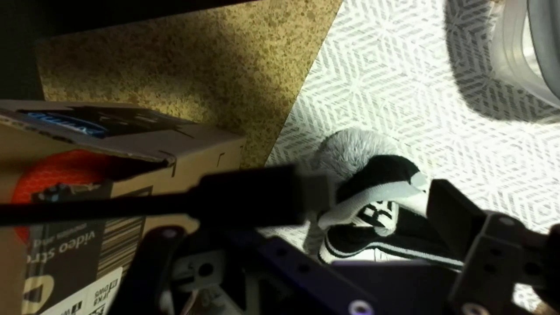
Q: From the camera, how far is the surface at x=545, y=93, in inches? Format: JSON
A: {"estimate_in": 10.5}
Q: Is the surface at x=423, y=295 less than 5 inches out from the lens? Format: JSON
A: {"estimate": true}
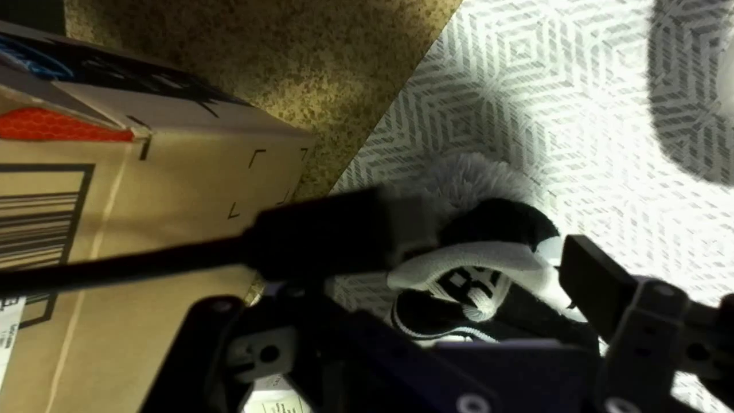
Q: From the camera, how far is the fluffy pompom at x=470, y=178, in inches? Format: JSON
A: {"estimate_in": 10.9}
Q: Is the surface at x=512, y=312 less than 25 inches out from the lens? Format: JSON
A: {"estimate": true}
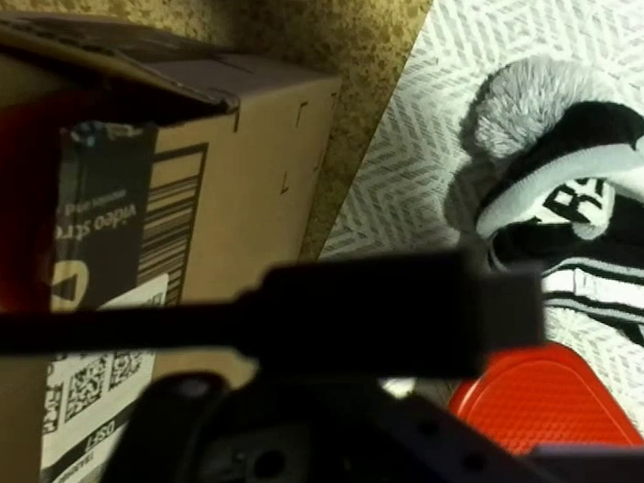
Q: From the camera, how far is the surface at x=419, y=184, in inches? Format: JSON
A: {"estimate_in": 17.6}
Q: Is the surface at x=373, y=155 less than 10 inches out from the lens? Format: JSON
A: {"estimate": false}
